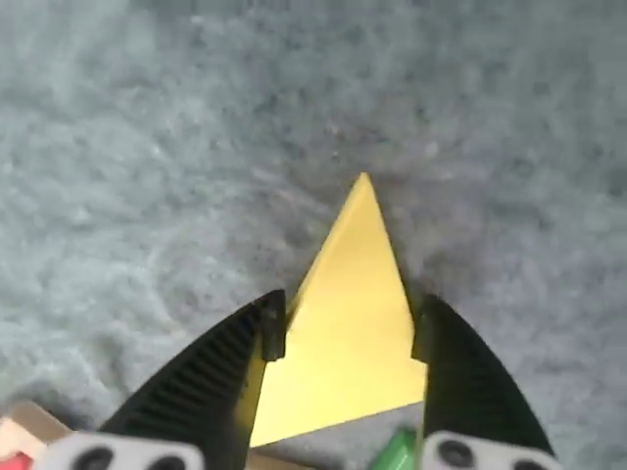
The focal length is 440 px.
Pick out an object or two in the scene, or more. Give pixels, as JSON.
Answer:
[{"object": "yellow triangle", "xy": [348, 343]}]

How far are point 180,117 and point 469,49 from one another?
68 mm

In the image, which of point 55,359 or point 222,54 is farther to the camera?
point 55,359

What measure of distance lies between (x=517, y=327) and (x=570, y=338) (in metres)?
0.01

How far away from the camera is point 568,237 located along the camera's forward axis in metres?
0.11

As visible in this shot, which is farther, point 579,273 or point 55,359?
point 55,359

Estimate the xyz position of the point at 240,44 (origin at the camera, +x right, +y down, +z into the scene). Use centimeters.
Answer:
(-1.5, -4.2, 10.1)

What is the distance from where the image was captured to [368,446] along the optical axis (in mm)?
149

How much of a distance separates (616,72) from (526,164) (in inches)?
1.02

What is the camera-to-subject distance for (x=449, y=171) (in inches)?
4.28

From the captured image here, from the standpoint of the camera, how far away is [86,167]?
0.12m

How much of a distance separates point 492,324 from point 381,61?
0.08m

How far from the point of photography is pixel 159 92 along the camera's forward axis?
10.7 cm

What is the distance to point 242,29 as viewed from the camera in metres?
0.10

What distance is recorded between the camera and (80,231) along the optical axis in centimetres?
12.4

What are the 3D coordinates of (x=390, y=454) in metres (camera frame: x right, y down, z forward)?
(0.027, 0.073, 0.145)

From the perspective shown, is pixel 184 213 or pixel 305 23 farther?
pixel 184 213

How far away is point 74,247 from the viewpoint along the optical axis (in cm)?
12.6
